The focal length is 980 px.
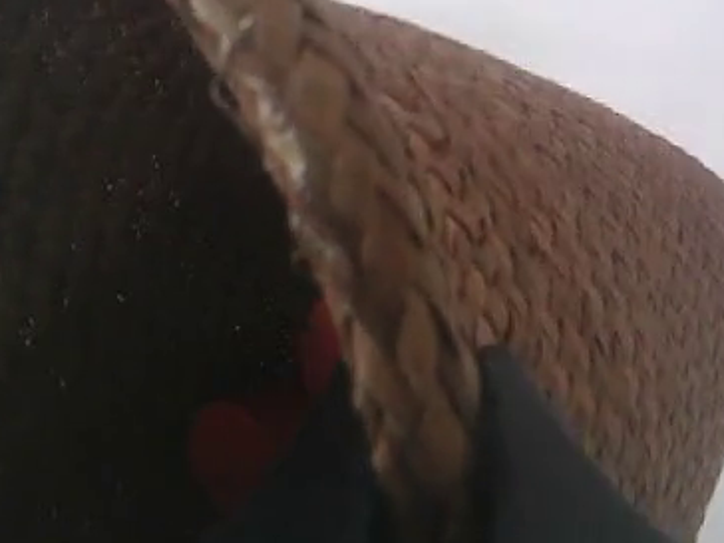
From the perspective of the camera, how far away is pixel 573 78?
2.106 ft

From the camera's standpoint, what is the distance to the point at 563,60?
65.9 cm

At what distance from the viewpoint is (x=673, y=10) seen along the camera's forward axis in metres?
0.647

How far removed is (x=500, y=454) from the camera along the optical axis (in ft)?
0.303

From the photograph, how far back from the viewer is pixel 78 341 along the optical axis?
7.74 inches

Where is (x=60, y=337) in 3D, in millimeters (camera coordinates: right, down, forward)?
(-57, 12, 194)

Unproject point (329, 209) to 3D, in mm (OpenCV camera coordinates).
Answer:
(-3, -5, 79)

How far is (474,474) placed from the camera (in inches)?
3.47

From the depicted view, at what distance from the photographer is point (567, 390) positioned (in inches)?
5.29

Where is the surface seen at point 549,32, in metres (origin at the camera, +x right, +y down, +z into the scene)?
(0.135, -0.171, 0.687)

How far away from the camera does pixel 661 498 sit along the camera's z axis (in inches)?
6.35

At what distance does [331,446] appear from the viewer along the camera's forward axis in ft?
0.312
